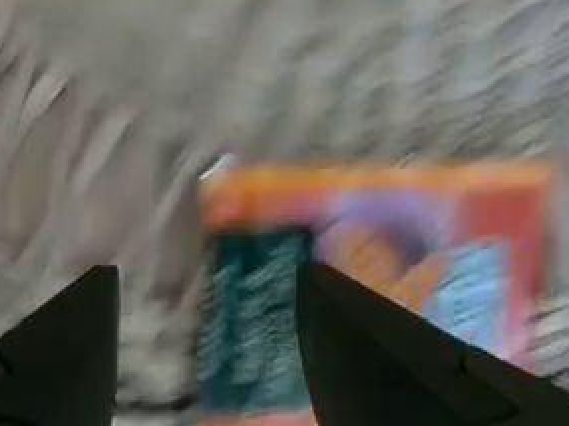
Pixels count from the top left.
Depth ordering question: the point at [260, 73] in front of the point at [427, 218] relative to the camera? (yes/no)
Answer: yes
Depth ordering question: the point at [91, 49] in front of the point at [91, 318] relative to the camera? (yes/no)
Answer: no
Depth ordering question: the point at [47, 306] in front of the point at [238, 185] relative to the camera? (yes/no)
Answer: yes
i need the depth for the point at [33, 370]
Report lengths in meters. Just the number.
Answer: 0.066
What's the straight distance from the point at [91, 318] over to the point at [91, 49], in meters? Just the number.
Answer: 0.057
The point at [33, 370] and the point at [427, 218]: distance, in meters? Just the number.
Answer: 0.105
